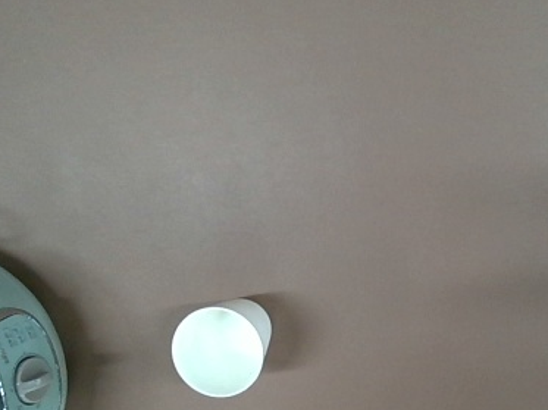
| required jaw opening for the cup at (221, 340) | 7.9 centimetres |
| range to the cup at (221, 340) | 46.2 centimetres |
